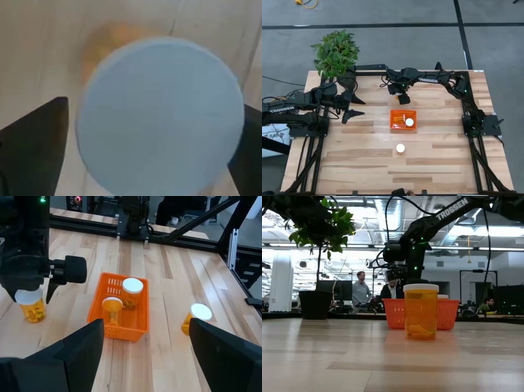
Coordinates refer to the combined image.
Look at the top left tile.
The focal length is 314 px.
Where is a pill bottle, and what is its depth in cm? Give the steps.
Pixel: (160, 118)
Opposite edges: (78, 104), (241, 129)
Apparent span = √((241 - 78)² + (129 - 104)²) = 165 px
Real span ≈ 4.4 cm
Distance from the camera = focal length × real span / apparent span = 314 × 4.4 / 165 = 8.4 cm
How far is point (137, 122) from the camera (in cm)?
8.0
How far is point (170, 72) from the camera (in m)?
0.079
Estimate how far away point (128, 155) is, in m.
0.082
